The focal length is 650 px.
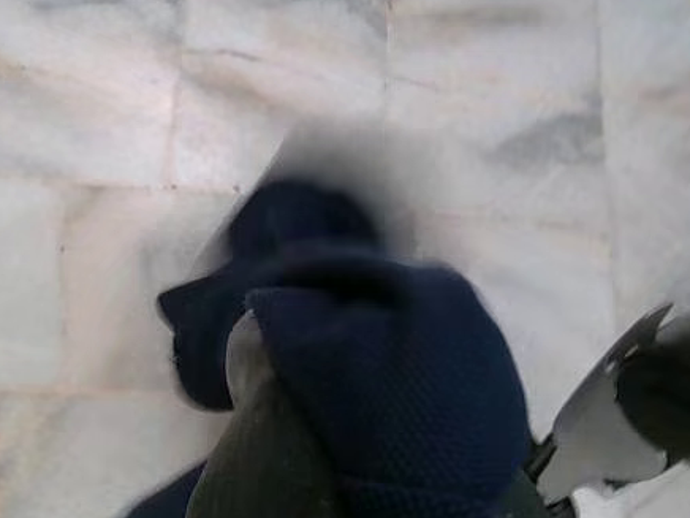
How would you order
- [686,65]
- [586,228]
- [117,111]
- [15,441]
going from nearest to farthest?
[15,441]
[117,111]
[586,228]
[686,65]

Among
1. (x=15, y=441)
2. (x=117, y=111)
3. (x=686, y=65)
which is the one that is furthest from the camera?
(x=686, y=65)

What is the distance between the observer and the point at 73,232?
0.746m

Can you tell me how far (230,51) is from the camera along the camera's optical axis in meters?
0.881

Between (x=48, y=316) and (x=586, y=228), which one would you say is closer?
(x=48, y=316)

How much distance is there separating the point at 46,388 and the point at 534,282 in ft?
2.056

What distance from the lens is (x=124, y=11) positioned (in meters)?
0.866

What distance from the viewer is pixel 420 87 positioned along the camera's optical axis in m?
0.933

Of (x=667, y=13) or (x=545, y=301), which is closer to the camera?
(x=545, y=301)

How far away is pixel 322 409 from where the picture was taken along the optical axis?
0.200 ft

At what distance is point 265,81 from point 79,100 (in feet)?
0.795

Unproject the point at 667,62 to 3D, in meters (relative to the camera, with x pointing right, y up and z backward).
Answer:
(0.490, 0.298, -1.051)

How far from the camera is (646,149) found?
990mm

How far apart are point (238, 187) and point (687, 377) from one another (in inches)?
22.17

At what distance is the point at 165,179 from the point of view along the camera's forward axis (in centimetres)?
79.6

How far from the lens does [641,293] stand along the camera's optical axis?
91.4 cm

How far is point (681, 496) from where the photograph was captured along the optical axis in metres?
0.847

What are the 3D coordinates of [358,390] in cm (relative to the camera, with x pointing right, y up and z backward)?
(0.1, -1.3, -6.1)

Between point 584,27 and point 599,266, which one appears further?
point 584,27

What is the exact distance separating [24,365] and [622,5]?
1015 mm

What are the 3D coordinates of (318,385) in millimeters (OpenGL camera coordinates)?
(-3, -13, -63)

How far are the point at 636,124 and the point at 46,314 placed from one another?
33.98 inches

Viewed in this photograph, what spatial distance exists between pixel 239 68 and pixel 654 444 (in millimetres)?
678
